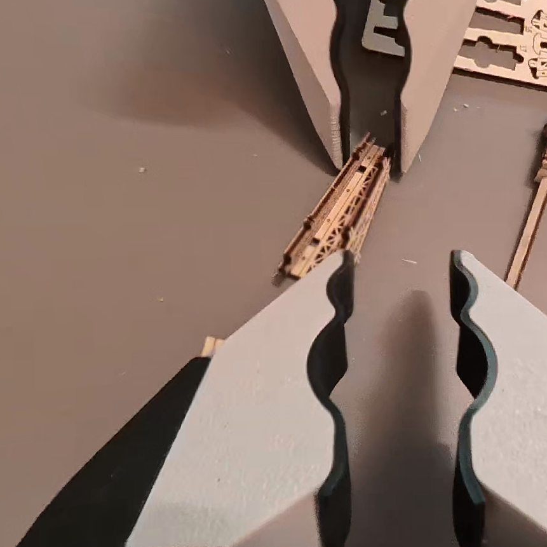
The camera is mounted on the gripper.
> Which is closest to the camera between the spot at <288, 74> and the spot at <195, 499>?
The spot at <288, 74> and the spot at <195, 499> differ in depth, and the closer of them is the spot at <195, 499>.
> From the camera's point of view, which is nearer: the spot at <8, 174> or the spot at <251, 467>?
Measured from the camera, the closer of the spot at <8, 174> and the spot at <251, 467> is the spot at <251, 467>.
> how far the spot at <195, 499> from the spot at <65, 401>
The 3D distance between the spot at <195, 499> and the spot at <65, 401> comes to 4.3 inches.
